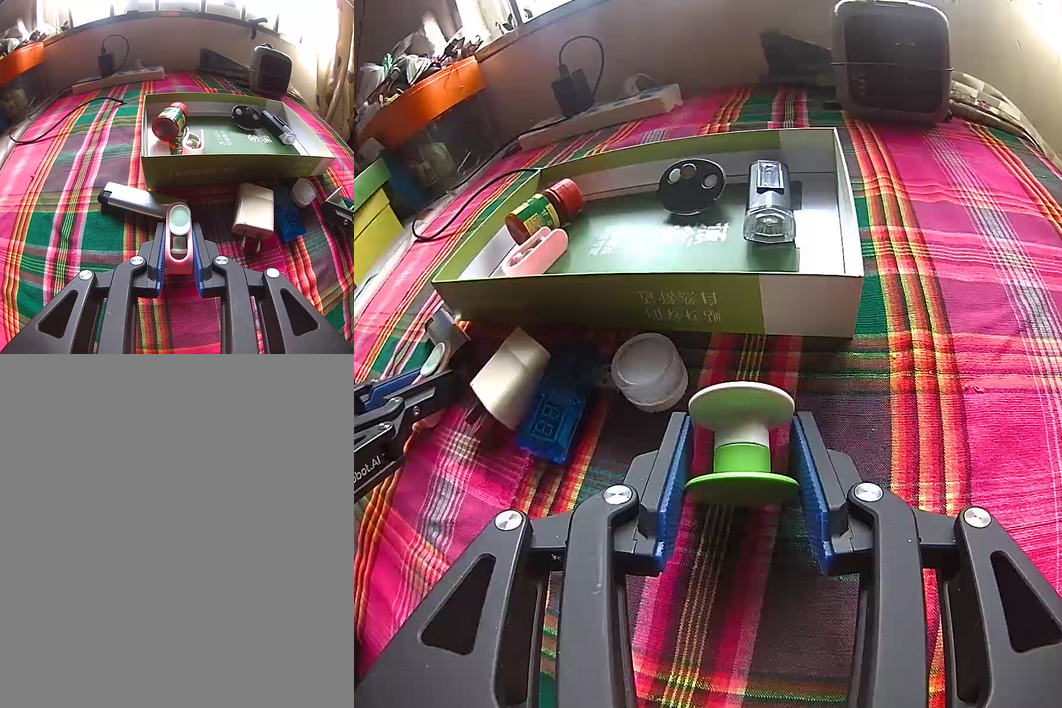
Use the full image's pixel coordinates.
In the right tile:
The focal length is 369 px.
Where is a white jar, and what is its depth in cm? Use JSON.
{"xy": [650, 371], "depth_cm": 13.4}
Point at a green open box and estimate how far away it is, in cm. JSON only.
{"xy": [596, 296], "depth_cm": 15.2}
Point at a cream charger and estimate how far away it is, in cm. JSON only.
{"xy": [510, 377], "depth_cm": 14.0}
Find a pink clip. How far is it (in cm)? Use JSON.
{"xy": [536, 254], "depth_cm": 19.9}
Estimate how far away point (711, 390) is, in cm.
10.7
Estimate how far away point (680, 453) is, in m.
0.10
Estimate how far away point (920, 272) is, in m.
0.17
